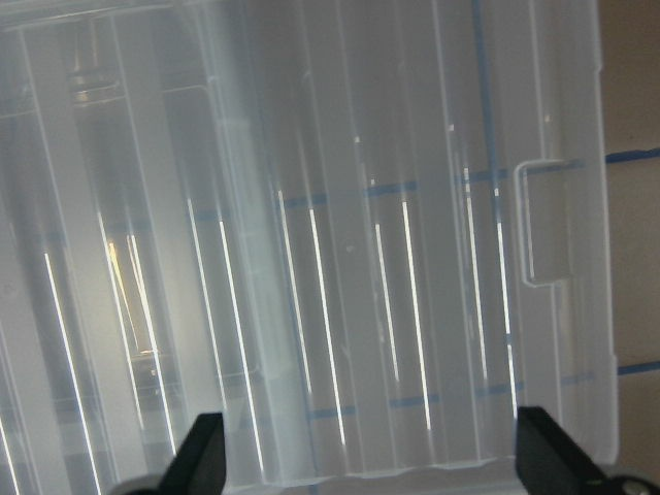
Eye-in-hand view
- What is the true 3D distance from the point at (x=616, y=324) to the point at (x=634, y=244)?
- Around 90 millimetres.
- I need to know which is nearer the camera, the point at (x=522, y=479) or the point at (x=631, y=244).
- The point at (x=522, y=479).
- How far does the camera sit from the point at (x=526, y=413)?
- Around 141 millimetres.
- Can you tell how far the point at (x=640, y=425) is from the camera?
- Around 550 millimetres.
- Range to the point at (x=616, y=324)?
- Around 532 millimetres.
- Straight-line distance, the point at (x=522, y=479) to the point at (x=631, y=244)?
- Around 469 millimetres.
